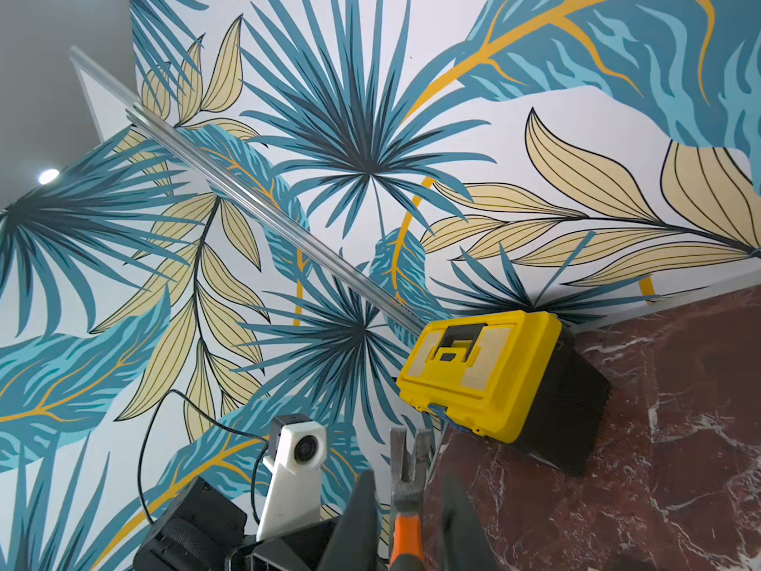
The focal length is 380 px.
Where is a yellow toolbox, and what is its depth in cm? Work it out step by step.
Location: (501, 369)
Edge pixels: (485, 435), (536, 312)
Apparent size = sqrt((536 - 485)^2 + (435 - 312)^2) = 133 px
Physical size: about 16.7 cm
Distance from the camera = focal length * physical size / apparent size = 380 * 16.7 / 133 = 47.7 cm
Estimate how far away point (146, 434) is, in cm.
66.1
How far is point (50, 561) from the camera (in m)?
0.563
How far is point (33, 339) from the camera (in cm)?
62.5
